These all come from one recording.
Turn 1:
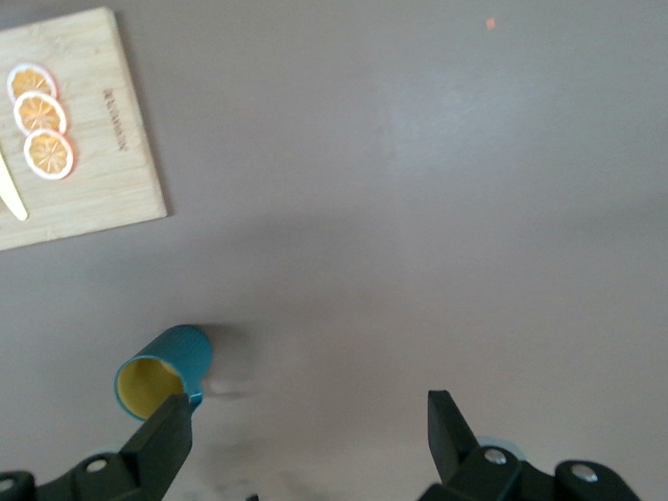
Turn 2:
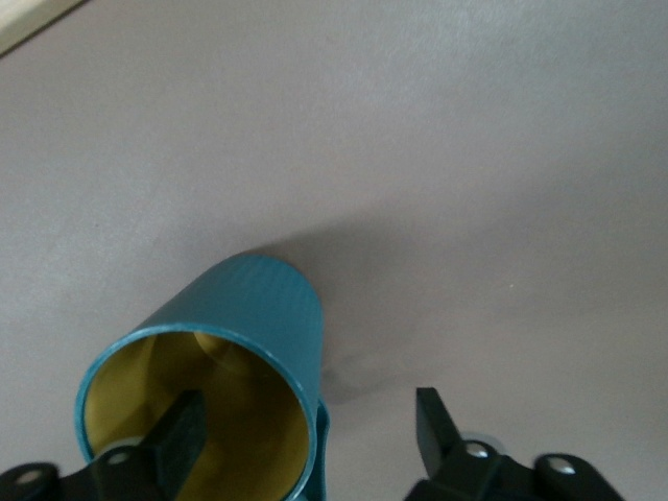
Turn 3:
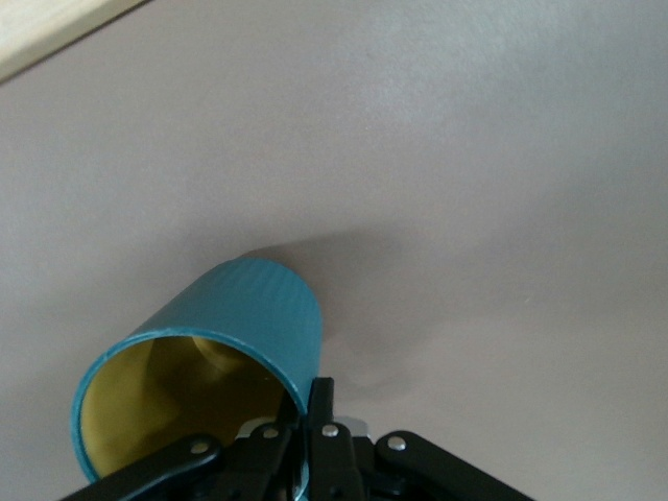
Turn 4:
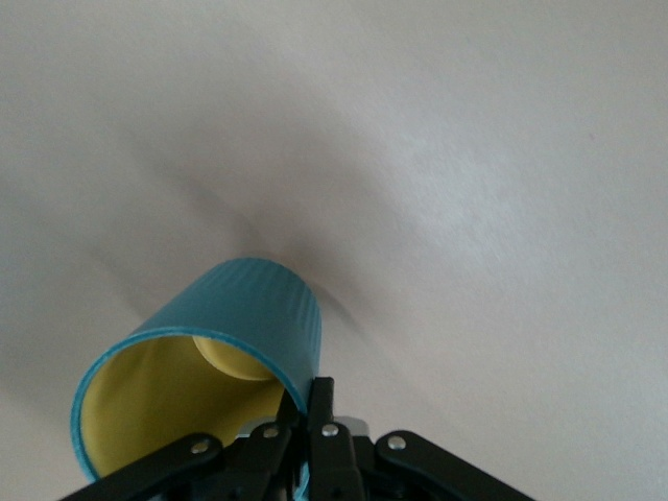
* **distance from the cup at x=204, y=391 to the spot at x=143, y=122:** 15.0cm.
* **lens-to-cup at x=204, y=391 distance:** 19.9cm.
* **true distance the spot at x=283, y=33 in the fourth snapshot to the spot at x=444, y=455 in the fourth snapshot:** 20.7cm.
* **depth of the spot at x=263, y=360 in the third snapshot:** 12.8cm.
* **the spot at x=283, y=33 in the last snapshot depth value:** 21.1cm.
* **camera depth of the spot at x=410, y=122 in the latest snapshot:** 21.7cm.
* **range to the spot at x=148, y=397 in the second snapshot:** 16.6cm.
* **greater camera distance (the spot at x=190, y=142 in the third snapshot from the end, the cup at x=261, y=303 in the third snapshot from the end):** The spot at x=190, y=142 in the third snapshot from the end.
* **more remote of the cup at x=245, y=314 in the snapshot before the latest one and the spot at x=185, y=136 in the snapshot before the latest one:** The spot at x=185, y=136 in the snapshot before the latest one.
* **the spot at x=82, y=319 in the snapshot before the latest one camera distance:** 24.1cm.
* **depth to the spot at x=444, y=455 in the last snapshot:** 10.3cm.
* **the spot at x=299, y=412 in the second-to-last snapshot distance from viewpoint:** 13.3cm.
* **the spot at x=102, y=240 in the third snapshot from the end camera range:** 21.9cm.
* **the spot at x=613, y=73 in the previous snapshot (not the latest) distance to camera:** 19.8cm.
